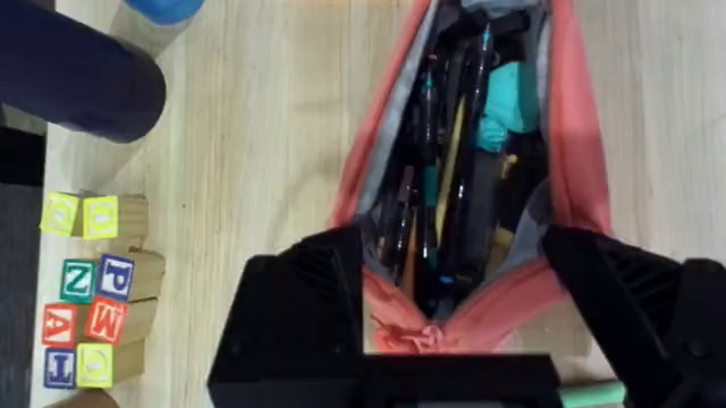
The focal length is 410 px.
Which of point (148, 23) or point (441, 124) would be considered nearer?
point (441, 124)

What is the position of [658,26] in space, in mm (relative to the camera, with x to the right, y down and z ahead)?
(180, -110, 249)

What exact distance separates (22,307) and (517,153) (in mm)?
1783

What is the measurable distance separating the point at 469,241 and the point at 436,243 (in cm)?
1.8

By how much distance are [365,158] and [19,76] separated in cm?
21.5

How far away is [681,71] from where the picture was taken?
0.245 m

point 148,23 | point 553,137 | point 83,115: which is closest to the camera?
point 553,137

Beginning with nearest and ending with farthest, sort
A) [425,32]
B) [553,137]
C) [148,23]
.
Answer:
1. [553,137]
2. [425,32]
3. [148,23]

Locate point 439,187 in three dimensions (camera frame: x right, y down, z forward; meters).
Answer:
(0.045, -0.012, 0.233)

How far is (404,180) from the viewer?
242 mm

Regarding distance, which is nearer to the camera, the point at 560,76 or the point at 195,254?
the point at 560,76

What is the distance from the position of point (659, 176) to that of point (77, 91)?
36.8 centimetres

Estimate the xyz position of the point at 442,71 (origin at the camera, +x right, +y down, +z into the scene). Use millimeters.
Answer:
(49, -80, 241)

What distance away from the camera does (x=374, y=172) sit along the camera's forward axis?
0.665 feet

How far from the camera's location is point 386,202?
242 millimetres

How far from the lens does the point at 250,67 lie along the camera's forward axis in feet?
1.028

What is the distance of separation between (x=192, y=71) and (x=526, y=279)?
0.287 m

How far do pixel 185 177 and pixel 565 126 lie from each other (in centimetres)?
26.4

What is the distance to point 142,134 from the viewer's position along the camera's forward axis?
12.94 inches

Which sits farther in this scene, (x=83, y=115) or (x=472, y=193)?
(x=83, y=115)

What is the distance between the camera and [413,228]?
24.0 centimetres

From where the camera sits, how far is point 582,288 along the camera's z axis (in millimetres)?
157

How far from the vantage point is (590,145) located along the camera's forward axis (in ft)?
0.606
